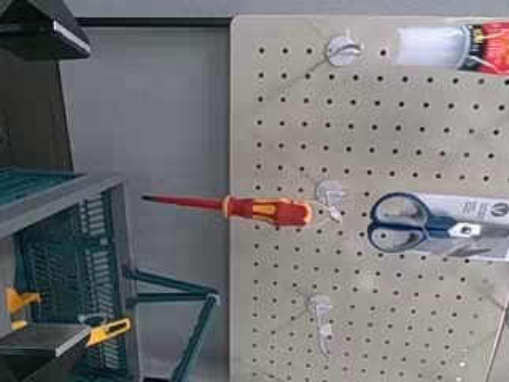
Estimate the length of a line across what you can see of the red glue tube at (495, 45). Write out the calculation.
Real size ≈ 4.1 cm
Edge pixels: (495, 23), (495, 74)
Size in the image = 74 - 23 = 51 px
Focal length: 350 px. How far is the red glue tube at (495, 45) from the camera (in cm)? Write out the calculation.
Depth = focal length · real size / size in the image = 350 · 4.1 / 51 = 28.1 cm
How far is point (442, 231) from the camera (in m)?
0.365
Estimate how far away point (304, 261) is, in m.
0.494
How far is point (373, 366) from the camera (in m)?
0.534
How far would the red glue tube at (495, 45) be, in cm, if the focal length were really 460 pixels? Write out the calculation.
Depth = focal length · real size / size in the image = 460 · 4.1 / 51 = 37.0 cm
